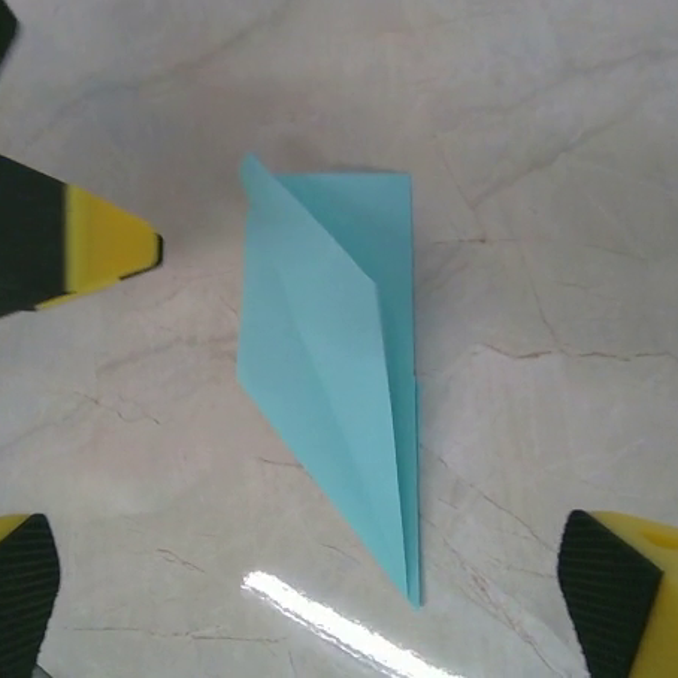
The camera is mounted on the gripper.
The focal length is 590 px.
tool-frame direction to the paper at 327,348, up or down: down
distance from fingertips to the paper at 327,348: 17.7 cm
